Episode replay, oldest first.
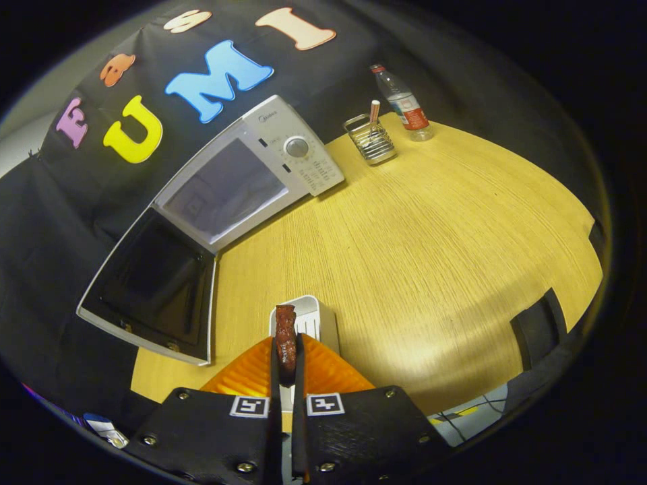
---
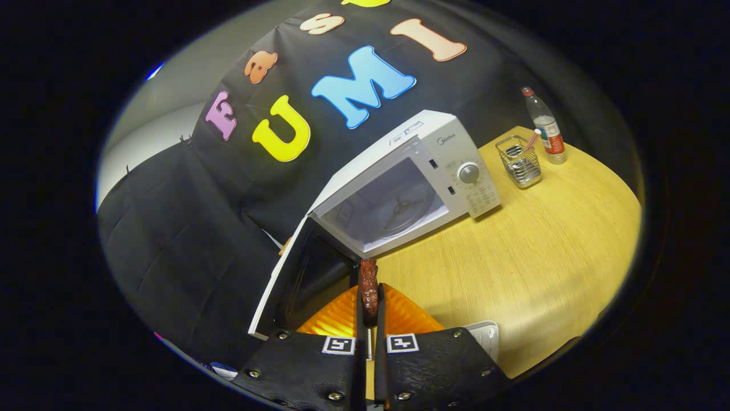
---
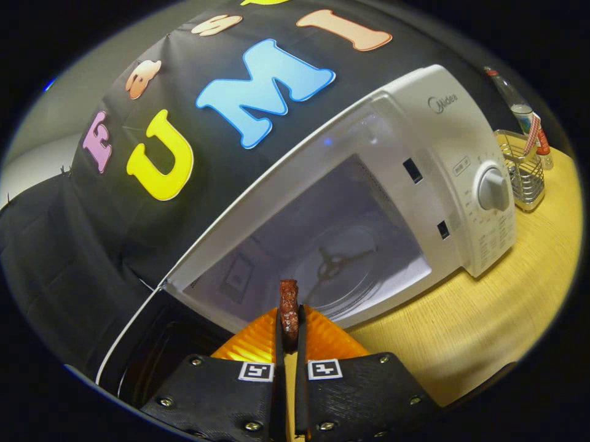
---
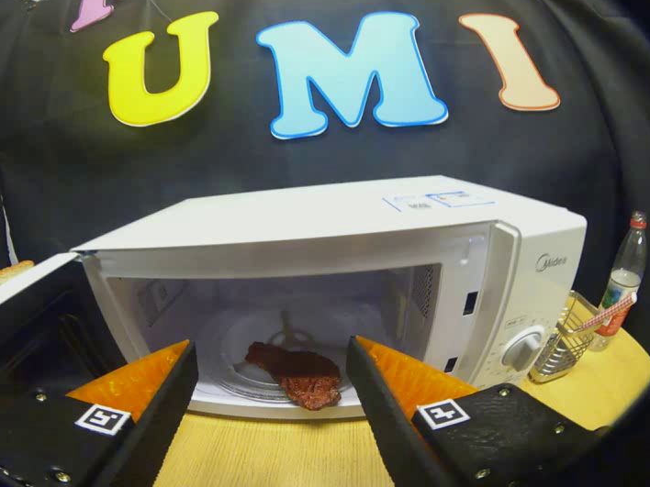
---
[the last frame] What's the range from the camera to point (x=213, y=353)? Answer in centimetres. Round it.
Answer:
33
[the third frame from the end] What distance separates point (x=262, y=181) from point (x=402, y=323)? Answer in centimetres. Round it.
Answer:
102
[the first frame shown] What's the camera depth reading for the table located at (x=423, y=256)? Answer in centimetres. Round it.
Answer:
25
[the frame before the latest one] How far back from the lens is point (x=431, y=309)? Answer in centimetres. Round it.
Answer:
18
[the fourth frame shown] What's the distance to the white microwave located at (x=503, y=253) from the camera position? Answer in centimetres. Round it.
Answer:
17
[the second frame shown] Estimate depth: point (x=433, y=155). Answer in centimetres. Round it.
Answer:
29
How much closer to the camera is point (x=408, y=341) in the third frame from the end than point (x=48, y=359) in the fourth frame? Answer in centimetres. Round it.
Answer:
6
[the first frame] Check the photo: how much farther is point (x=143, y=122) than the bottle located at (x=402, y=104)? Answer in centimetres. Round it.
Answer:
18
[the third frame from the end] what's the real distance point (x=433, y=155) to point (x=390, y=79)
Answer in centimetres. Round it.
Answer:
50
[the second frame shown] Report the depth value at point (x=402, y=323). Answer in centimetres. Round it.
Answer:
8
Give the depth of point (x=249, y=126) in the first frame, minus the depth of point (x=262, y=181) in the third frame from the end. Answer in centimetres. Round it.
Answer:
-55
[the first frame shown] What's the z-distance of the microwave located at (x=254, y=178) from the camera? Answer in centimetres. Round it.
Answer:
45
